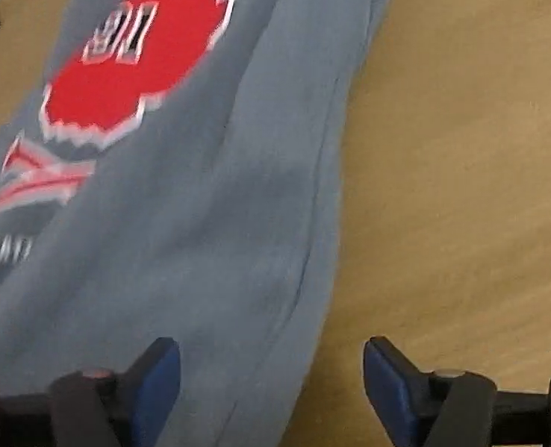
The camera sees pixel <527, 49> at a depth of 23.7 centimeters.
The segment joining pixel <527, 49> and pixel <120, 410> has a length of 23.7 centimeters.
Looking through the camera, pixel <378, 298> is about 19.5 centimeters away.
